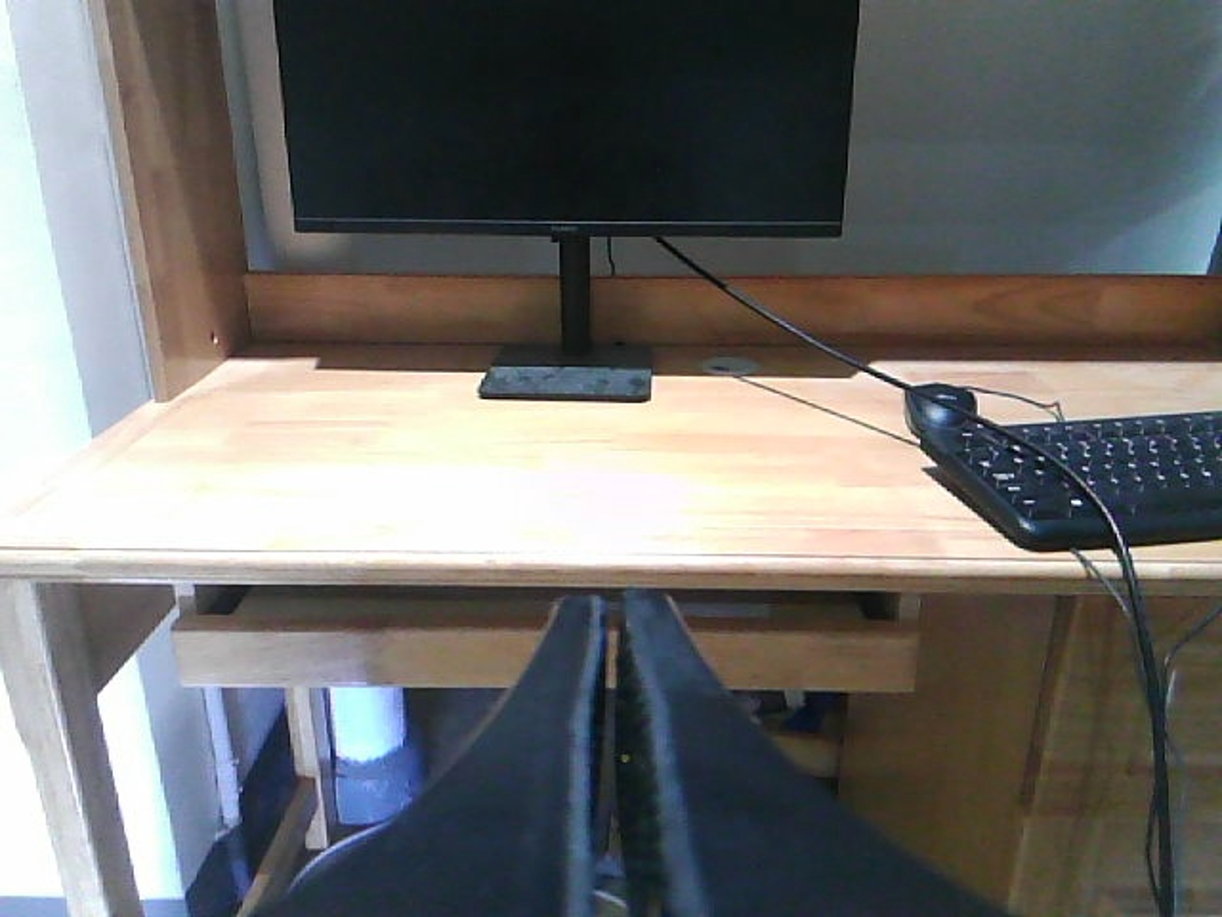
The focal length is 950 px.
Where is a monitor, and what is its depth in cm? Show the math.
Pixel: (568, 115)
Edges: (293, 200), (844, 200)
Size in the image = 844 - 293 = 551 px
Real size ≈ 53.6 cm
Depth = focal length × real size / size in the image = 950 × 53.6 / 551 = 92.4 cm
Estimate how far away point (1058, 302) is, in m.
1.118
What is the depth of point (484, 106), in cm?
89.3
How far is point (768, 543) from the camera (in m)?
0.665
